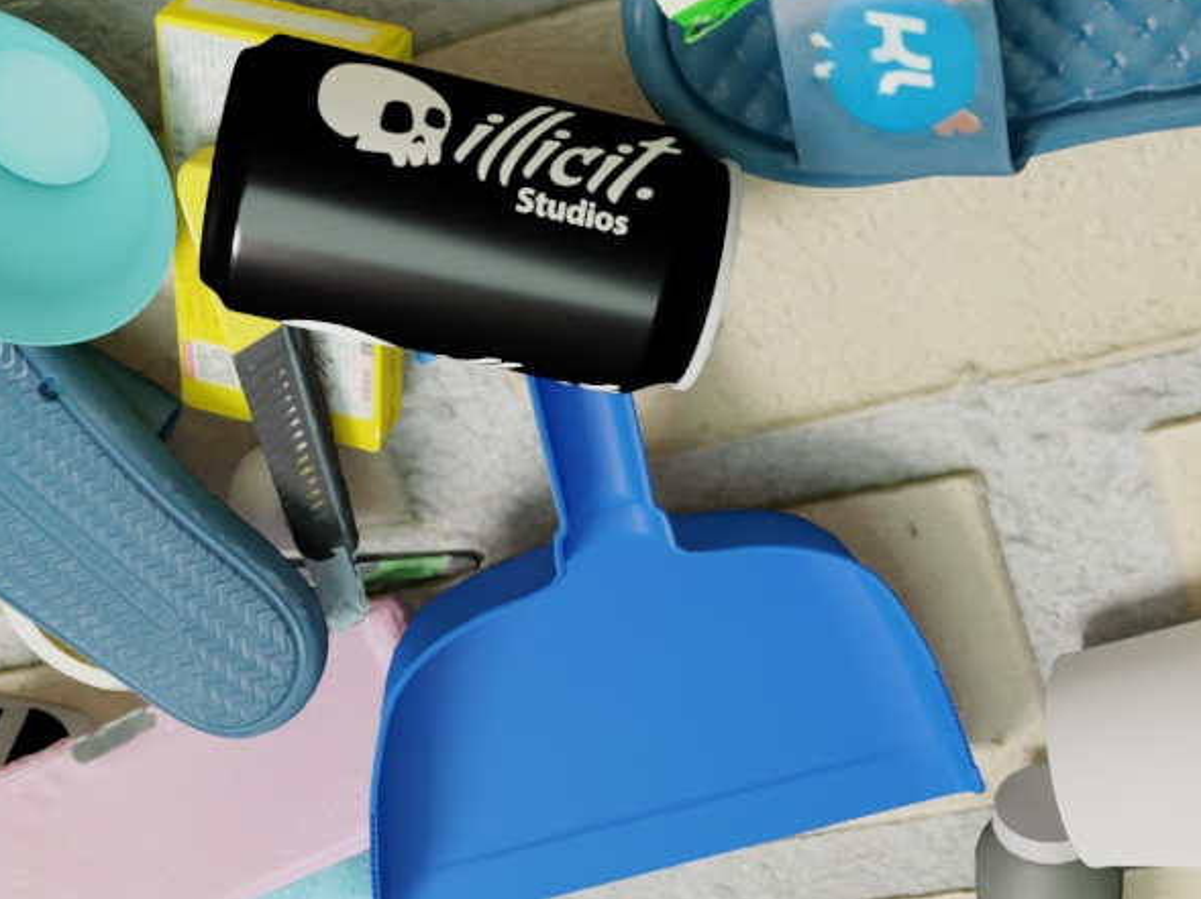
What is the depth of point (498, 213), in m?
0.508
